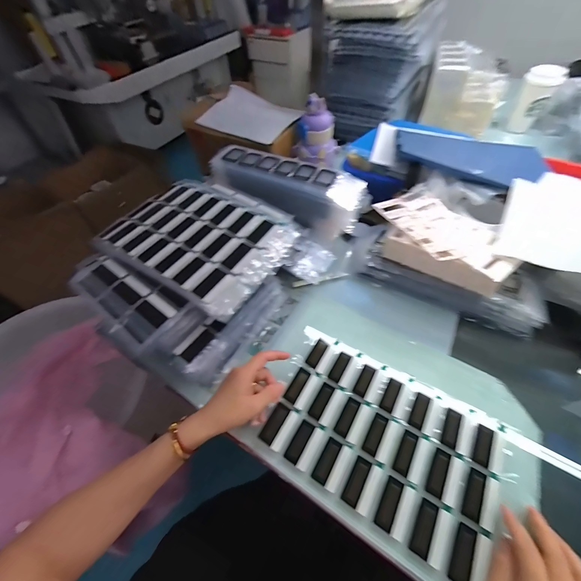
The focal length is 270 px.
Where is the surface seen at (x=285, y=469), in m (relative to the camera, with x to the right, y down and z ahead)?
(-0.006, 0.230, 0.353)

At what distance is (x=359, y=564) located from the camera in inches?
18.30

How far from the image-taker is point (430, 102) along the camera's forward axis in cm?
80.5

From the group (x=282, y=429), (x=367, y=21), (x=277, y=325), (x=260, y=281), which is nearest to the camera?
(x=282, y=429)

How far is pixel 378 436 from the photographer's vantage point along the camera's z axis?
0.368 m

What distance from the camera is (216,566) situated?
462mm

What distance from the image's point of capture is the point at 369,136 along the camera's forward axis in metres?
0.683

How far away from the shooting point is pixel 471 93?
0.768 metres

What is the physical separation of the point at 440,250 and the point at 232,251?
321mm

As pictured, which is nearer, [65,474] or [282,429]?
[282,429]

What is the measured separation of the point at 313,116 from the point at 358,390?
0.555 meters

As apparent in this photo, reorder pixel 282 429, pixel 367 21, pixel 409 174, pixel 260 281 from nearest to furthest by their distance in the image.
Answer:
1. pixel 282 429
2. pixel 260 281
3. pixel 409 174
4. pixel 367 21

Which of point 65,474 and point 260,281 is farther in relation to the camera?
point 65,474

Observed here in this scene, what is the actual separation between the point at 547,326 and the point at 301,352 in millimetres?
1233

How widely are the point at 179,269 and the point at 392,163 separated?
19.12 inches

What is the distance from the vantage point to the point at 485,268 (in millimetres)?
405

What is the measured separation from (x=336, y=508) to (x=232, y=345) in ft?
0.824

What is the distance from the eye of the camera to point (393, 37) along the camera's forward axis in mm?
691

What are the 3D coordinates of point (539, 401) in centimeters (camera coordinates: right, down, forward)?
(102.8, 45.8, 113.2)

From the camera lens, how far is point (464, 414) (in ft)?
1.246

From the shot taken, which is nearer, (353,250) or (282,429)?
(282,429)

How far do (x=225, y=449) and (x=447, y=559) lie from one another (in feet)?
1.714

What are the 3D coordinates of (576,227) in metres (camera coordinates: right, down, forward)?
(0.443, -0.097, 0.425)
